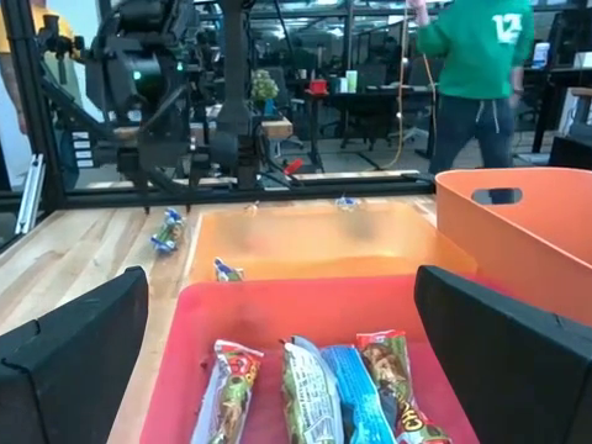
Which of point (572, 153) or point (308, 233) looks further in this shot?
point (572, 153)

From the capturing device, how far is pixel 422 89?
12.436 feet

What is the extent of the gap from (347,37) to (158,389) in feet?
13.11

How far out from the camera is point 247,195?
74.1 centimetres

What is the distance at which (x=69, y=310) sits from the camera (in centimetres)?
7.4

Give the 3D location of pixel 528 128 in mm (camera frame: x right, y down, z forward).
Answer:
(2288, -922, 4192)

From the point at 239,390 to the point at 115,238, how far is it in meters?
0.40

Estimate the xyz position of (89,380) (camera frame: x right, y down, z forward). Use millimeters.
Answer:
(-38, 29, 71)

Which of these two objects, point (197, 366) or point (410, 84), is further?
point (410, 84)

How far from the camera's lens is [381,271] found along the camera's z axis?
0.50m

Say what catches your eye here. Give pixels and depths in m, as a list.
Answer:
- table (141, 278): 0.096 m

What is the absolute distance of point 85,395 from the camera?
6.9cm

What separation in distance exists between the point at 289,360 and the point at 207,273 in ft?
0.71

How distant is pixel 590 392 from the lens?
0.06 m

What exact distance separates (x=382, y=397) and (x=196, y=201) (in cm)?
55.7

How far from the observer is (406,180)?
0.82 m

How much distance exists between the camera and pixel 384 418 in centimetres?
22.6
